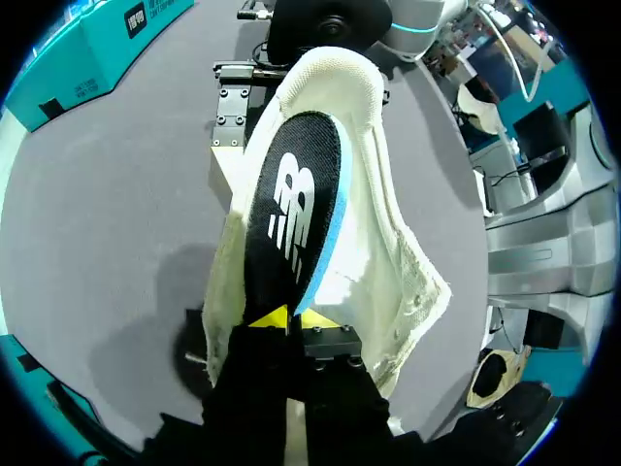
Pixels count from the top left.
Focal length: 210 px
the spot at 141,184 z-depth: 139 millimeters
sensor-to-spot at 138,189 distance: 138 millimeters
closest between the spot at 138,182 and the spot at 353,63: The spot at 353,63
